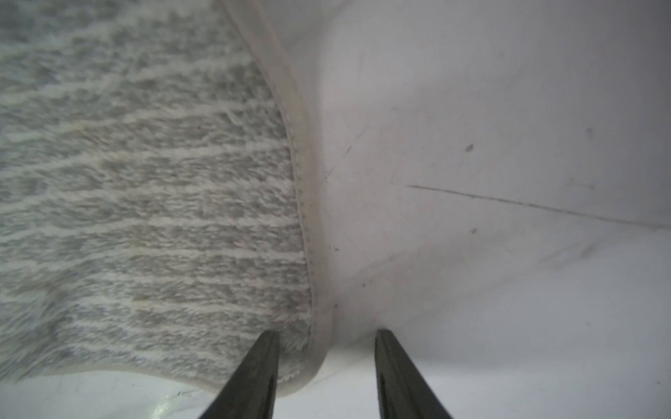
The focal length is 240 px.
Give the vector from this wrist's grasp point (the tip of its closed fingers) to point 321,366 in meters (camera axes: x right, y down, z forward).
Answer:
(-0.003, 0.011, 0.004)

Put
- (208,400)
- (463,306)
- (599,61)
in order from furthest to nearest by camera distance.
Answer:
(208,400), (463,306), (599,61)

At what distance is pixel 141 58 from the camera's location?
6.8cm

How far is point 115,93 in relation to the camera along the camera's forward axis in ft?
0.232

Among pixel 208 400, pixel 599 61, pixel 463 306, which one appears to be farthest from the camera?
pixel 208 400

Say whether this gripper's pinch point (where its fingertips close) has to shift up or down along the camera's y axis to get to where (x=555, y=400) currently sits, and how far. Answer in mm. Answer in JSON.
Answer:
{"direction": "down", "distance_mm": 19}

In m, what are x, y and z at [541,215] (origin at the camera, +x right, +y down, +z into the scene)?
(0.067, 0.002, 0.074)

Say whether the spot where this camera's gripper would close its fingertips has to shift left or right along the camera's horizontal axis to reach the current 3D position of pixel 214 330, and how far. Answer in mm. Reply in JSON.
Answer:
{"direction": "left", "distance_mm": 47}

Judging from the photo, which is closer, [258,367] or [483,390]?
[258,367]

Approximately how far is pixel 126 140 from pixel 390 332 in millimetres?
111

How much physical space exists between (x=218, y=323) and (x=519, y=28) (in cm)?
13.3

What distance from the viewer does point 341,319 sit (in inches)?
3.65

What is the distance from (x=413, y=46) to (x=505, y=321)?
0.301ft

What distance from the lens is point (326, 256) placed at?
86 millimetres

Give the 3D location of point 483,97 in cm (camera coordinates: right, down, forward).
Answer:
(4.5, -3.0, 6.7)

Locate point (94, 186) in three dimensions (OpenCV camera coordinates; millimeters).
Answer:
(-81, -7, 81)

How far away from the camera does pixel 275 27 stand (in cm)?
6.8

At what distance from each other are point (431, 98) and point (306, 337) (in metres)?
0.089

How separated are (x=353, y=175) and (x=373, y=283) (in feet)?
0.126

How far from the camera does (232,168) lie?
0.075 metres

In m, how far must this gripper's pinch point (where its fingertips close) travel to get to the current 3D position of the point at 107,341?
0.101

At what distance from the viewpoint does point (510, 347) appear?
88 mm

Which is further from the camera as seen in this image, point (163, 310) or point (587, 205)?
point (163, 310)

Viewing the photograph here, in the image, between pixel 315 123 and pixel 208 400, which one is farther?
pixel 208 400

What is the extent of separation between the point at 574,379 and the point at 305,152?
0.414 feet

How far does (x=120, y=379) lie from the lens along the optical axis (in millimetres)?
115

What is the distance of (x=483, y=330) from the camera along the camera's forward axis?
87mm
